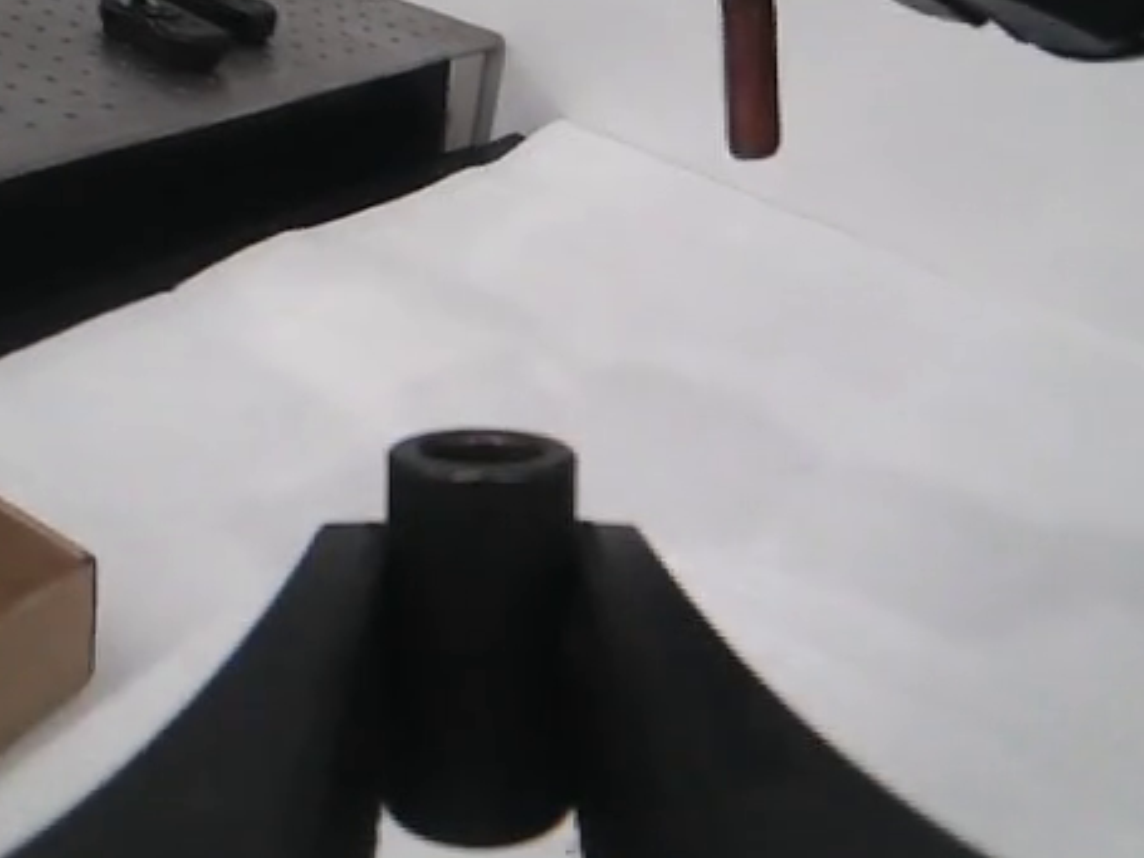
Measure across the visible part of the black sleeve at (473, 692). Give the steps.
Physical size ≈ 3.6 cm
Edges: (469, 847), (482, 432)
Size in pixels = √((482 - 469)² + (847 - 432)²) = 415 px
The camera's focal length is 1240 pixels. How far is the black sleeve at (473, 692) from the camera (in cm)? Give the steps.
Distance from the camera = focal length · physical size / size in pixels = 1240 · 3.6 / 415 = 10.8 cm
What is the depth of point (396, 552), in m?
0.11
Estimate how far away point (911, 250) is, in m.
0.76
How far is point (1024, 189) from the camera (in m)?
0.71
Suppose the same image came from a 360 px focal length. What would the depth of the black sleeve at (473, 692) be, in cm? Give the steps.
Distance from the camera = focal length · physical size / size in pixels = 360 · 3.6 / 415 = 3.1 cm
